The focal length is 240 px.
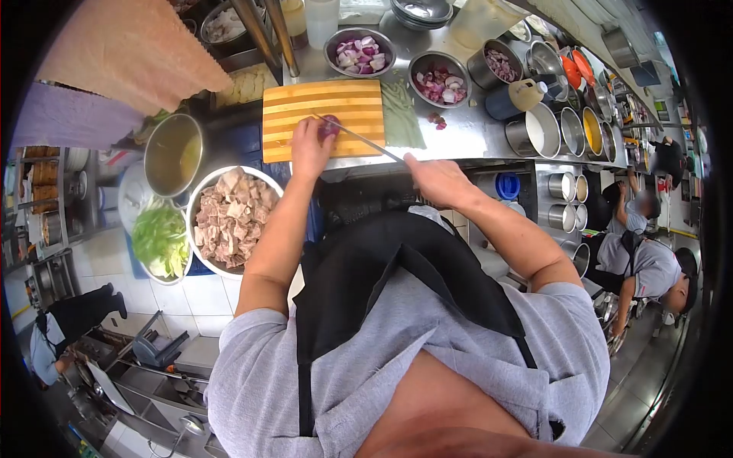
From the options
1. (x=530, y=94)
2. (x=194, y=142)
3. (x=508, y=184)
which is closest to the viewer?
(x=530, y=94)

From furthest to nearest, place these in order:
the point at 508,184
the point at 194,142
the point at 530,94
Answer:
the point at 508,184 > the point at 194,142 > the point at 530,94

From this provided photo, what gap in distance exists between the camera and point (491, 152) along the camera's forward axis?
1.978ft

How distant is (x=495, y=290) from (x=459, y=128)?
505 millimetres

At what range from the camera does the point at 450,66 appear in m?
0.486

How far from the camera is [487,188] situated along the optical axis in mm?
1245

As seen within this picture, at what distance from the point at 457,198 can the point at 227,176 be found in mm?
589

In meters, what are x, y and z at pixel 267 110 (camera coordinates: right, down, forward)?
(-0.236, -0.307, 0.499)

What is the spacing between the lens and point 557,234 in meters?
0.796

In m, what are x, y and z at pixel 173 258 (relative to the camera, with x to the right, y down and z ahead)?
(-0.732, 0.102, 0.694)

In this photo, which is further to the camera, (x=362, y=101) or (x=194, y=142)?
(x=194, y=142)

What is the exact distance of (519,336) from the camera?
0.162 m

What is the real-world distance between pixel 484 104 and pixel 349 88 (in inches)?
16.32

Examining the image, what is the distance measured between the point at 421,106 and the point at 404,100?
0.055m

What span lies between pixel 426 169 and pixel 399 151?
19.8 centimetres

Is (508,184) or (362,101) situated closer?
(362,101)

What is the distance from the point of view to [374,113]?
0.523 metres

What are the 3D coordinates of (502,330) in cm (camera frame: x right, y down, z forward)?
(12.8, 8.9, 17.0)

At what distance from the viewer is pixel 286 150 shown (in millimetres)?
524

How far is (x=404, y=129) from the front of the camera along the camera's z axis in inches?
21.88

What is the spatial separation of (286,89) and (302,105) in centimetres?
6.8

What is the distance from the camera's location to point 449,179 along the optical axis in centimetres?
37.4
